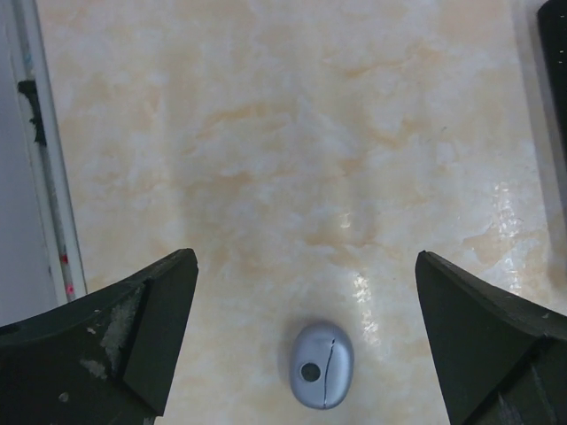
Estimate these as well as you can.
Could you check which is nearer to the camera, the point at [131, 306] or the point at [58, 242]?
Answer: point at [131, 306]
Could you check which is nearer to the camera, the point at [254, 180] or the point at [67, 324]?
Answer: point at [67, 324]
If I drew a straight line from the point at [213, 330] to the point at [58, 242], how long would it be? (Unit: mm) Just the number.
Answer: 162
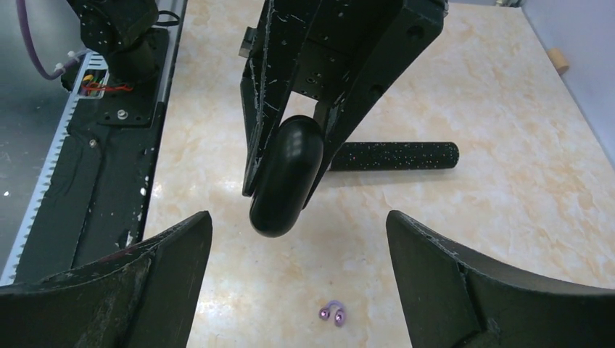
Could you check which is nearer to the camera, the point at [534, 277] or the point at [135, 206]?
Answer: point at [534, 277]
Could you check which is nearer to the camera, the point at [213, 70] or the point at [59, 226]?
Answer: point at [59, 226]
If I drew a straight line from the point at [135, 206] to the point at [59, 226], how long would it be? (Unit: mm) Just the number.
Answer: 81
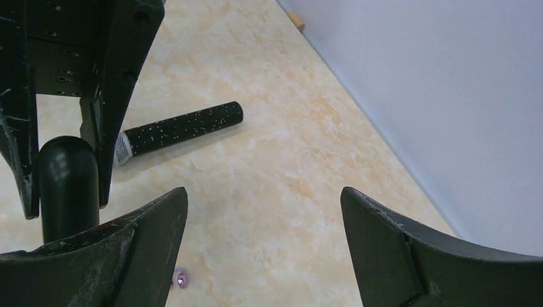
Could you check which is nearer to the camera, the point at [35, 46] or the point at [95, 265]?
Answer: point at [95, 265]
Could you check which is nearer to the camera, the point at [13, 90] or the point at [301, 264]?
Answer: point at [13, 90]
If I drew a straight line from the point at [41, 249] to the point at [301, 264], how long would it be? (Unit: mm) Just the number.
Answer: 378
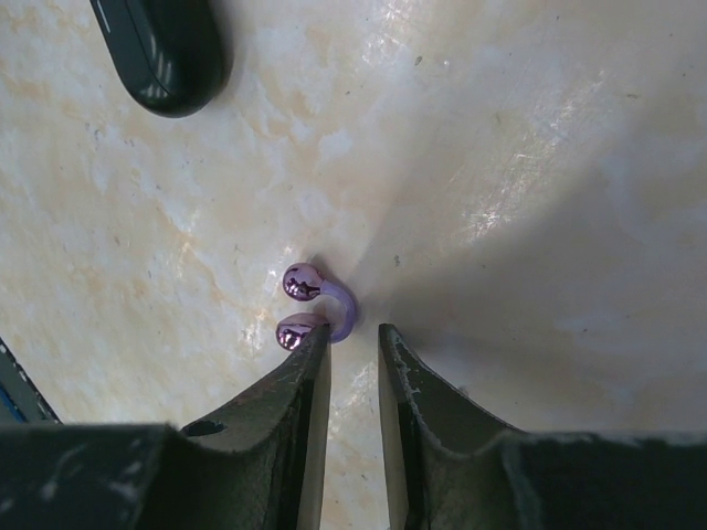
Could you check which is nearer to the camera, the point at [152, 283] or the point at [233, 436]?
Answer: point at [233, 436]
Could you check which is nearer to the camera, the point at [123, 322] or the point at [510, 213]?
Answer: point at [510, 213]
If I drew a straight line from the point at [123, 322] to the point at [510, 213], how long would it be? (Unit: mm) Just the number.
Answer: 221
